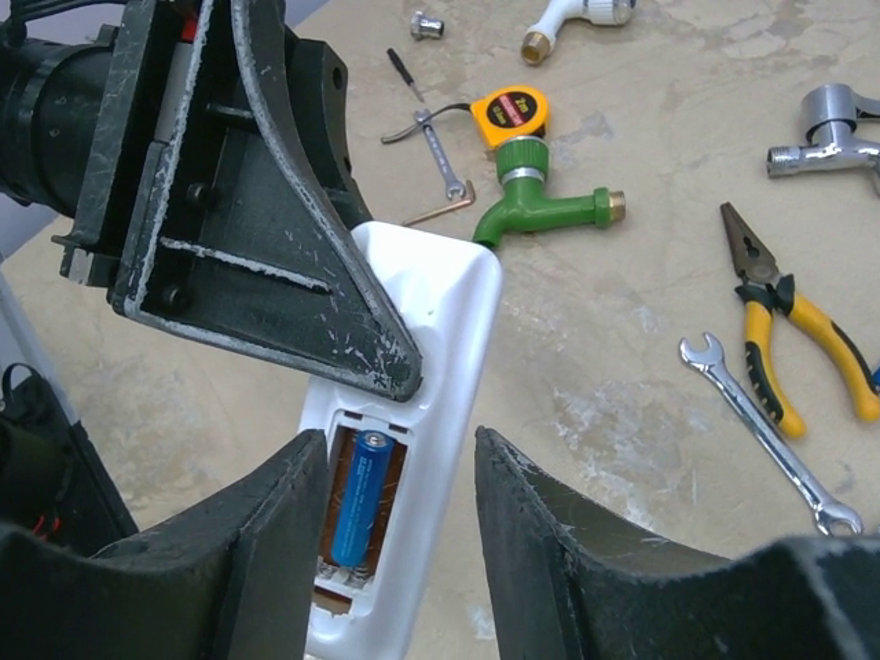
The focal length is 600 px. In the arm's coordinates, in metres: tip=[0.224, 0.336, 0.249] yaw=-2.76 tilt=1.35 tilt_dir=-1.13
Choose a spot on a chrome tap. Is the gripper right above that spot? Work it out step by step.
Chrome tap: at (833, 106)
Where the gripper would land: (420, 469)
Offset right in the image ≈ 0.241 m
Offset up in the image ≈ 0.274 m
Image right, in the arm's axes = (cos(yaw), sin(yaw)) = (cos(-2.76), sin(-2.76)) = (-0.928, -0.372)
Image up, in the arm's axes = (-sin(yaw), cos(yaw)) = (0.372, -0.928)
Move = offset right * image right + offset up * image up = 0.241 * (-0.928, -0.372) + 0.274 * (0.372, -0.928) = (-0.122, -0.344) m
Target = tip + move = (0.224, 0.336) + (-0.122, -0.344) = (0.102, -0.008) m
Length of the move = sqrt((-0.122)^2 + (-0.344)^2) = 0.365 m
Lined up (within 0.02 m)? 0.365 >= 0.02, so no
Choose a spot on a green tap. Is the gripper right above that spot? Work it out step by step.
Green tap: at (525, 212)
Where the gripper would land: (420, 469)
Offset right in the image ≈ 0.035 m
Offset up in the image ≈ 0.237 m
Image right, in the arm's axes = (cos(yaw), sin(yaw)) = (cos(-2.76), sin(-2.76)) = (-0.928, -0.372)
Image up, in the arm's axes = (-sin(yaw), cos(yaw)) = (0.372, -0.928)
Move = offset right * image right + offset up * image up = 0.035 * (-0.928, -0.372) + 0.237 * (0.372, -0.928) = (0.056, -0.233) m
Target = tip + move = (0.224, 0.336) + (0.056, -0.233) = (0.280, 0.103) m
Length of the move = sqrt(0.056^2 + (-0.233)^2) = 0.240 m
Lined up (within 0.02 m)? 0.240 >= 0.02, so no
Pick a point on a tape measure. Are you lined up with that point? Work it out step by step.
Tape measure: at (509, 113)
Where the gripper would land: (420, 469)
Offset right in the image ≈ 0.033 m
Offset up in the image ≈ 0.338 m
Image right, in the arm's axes = (cos(yaw), sin(yaw)) = (cos(-2.76), sin(-2.76)) = (-0.928, -0.372)
Image up, in the arm's axes = (-sin(yaw), cos(yaw)) = (0.372, -0.928)
Move = offset right * image right + offset up * image up = 0.033 * (-0.928, -0.372) + 0.338 * (0.372, -0.928) = (0.095, -0.326) m
Target = tip + move = (0.224, 0.336) + (0.095, -0.326) = (0.319, 0.010) m
Length of the move = sqrt(0.095^2 + (-0.326)^2) = 0.340 m
Lined up (within 0.02 m)? 0.340 >= 0.02, so no
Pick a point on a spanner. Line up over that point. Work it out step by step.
Spanner: at (838, 516)
Where the gripper would land: (420, 469)
Offset right in the image ≈ 0.170 m
Offset up in the image ≈ 0.021 m (measured in the arm's xy plane; from this camera angle, the point appears below the landing spot)
Image right, in the arm's axes = (cos(yaw), sin(yaw)) = (cos(-2.76), sin(-2.76)) = (-0.928, -0.372)
Image up, in the arm's axes = (-sin(yaw), cos(yaw)) = (0.372, -0.928)
Move = offset right * image right + offset up * image up = 0.170 * (-0.928, -0.372) + 0.021 * (0.372, -0.928) = (-0.150, -0.083) m
Target = tip + move = (0.224, 0.336) + (-0.150, -0.083) = (0.074, 0.253) m
Length of the move = sqrt((-0.150)^2 + (-0.083)^2) = 0.171 m
Lined up before the move (within 0.02 m)? 0.171 >= 0.02, so no
